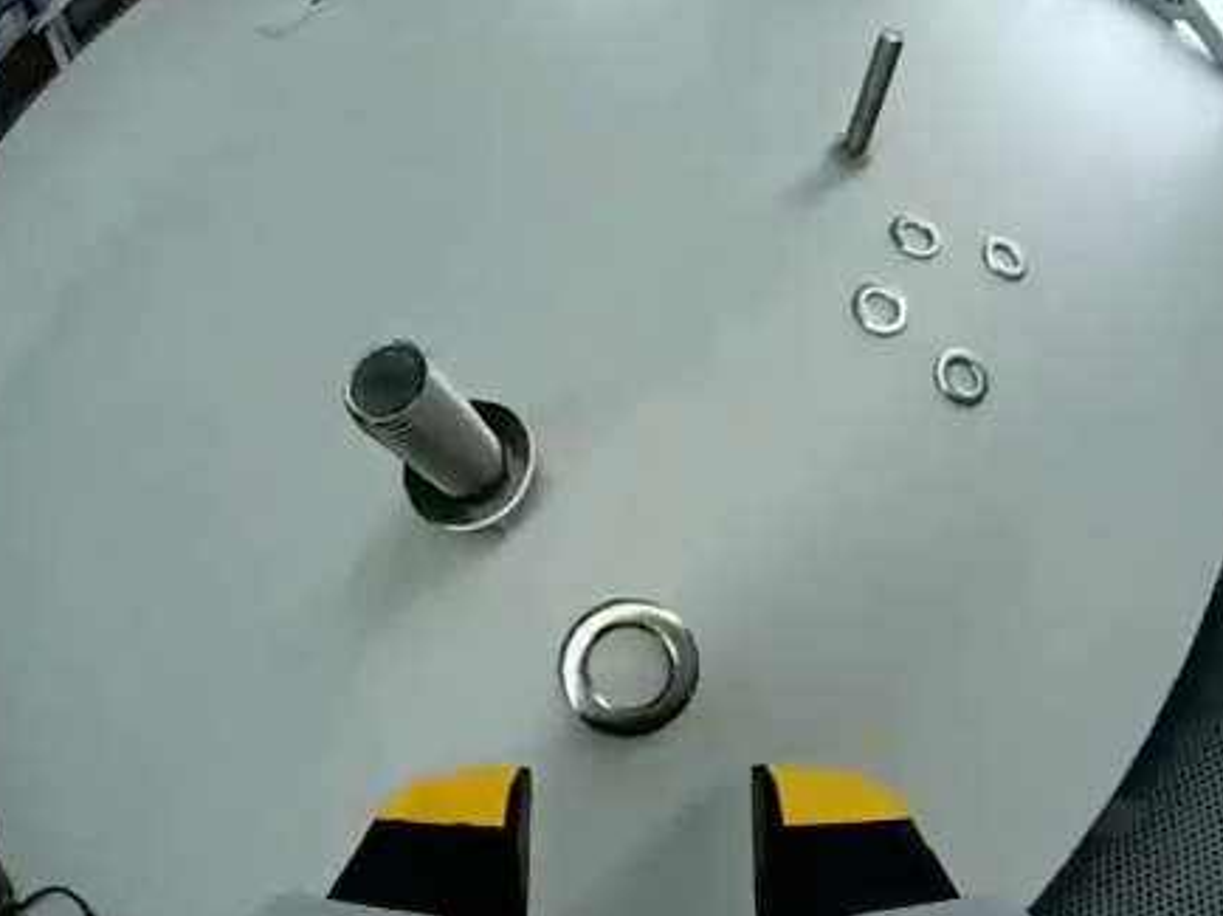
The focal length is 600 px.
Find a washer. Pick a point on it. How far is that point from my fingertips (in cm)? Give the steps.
Where the fingertips would meet: pixel (622, 731), depth ~ 12.4 cm
Washer: pixel (626, 720), depth ~ 15.0 cm
Forward = object depth - fingertip depth = 15.0 - 12.4 = 2.6 cm
Right of the fingertips ~ 0.1 cm
Down from the fingertips ~ 0.7 cm
Straight-line distance = sqrt(forward**2 + right**2 + down**2) = sqrt(2.6**2 + 0.1**2 + 0.7**2) = 2.7 cm
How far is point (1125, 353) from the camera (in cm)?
17.3
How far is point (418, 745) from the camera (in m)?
0.151
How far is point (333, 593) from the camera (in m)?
0.162
